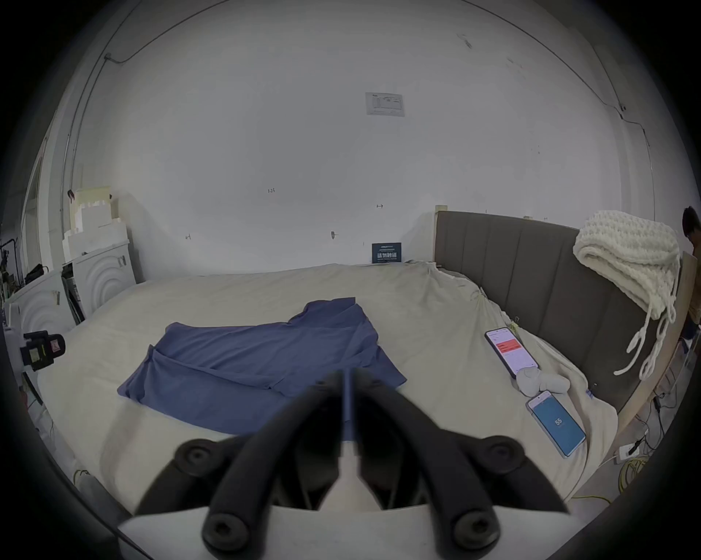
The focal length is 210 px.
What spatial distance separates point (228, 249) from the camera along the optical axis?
45.09 inches

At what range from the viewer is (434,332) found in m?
0.500

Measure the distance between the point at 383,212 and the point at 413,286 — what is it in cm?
54.7

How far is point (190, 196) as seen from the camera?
1012 millimetres

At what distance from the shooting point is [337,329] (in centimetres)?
54.5

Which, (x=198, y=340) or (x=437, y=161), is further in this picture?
(x=437, y=161)

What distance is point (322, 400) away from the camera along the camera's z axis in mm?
74

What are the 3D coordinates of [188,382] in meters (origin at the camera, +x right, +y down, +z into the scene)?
(-0.357, 0.225, 0.330)

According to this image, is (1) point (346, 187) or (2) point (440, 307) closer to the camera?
(2) point (440, 307)

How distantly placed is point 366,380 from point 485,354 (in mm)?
456

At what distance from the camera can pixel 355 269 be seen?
1077 millimetres

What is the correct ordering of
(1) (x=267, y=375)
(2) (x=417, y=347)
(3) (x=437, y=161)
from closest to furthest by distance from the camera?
(1) (x=267, y=375), (2) (x=417, y=347), (3) (x=437, y=161)

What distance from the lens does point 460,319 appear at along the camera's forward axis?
53.8 centimetres

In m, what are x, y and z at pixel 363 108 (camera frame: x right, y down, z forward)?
(0.070, -0.988, 0.922)

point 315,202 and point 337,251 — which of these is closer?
point 315,202

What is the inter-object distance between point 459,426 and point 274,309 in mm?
618

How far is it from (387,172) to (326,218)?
435 mm

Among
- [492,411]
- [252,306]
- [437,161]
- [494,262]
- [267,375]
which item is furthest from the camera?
[437,161]

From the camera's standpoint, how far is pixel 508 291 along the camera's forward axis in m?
0.519

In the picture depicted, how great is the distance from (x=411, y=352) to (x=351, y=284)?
46.7cm

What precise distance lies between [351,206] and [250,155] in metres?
0.678

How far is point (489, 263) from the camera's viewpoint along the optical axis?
616 millimetres

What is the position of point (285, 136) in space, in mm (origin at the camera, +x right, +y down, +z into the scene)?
(-369, -815, 957)
